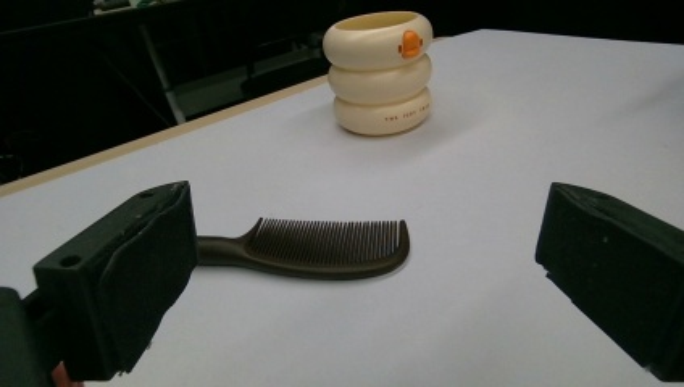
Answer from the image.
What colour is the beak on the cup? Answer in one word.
Orange
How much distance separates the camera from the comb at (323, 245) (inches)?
9.0
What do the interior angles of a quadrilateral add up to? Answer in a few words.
360 degrees
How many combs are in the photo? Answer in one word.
One
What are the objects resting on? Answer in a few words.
A white tabletop
